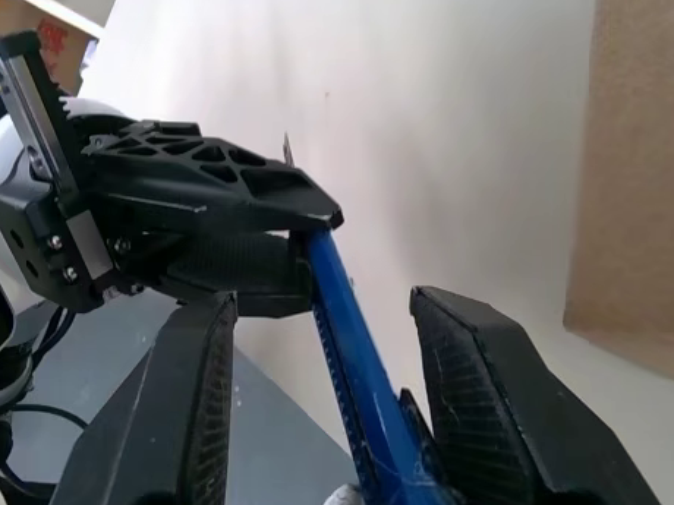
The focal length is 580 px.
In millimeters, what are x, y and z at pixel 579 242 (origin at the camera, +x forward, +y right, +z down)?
(155, 63, -3)

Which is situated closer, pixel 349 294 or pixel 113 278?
pixel 349 294

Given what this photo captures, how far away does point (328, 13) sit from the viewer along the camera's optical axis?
29.5cm

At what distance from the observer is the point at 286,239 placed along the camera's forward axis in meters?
0.14

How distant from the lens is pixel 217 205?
11.8 centimetres

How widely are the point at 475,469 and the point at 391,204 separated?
162 millimetres

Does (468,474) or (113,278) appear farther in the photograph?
(113,278)

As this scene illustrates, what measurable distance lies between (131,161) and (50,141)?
0.02m

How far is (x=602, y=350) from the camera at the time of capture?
14.5 centimetres

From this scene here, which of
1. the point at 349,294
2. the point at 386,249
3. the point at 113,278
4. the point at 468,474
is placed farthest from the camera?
the point at 386,249

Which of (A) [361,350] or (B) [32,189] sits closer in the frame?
(A) [361,350]

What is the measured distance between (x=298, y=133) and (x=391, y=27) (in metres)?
0.07

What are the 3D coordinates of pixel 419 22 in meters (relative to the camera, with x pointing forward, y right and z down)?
(0.241, 0.034, -0.095)

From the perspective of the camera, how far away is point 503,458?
0.06 metres

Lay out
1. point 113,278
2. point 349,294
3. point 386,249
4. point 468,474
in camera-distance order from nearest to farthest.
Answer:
point 468,474
point 349,294
point 113,278
point 386,249

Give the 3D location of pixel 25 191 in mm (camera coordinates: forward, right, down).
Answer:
(144, -81, -16)

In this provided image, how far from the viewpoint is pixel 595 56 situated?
166mm

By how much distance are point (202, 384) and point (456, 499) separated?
3.3 cm

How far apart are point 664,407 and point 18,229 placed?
0.17 m

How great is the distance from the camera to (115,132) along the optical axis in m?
0.16

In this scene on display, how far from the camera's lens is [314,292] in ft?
0.38

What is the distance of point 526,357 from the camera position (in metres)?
0.07

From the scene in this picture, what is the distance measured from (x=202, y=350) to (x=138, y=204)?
2.79 inches
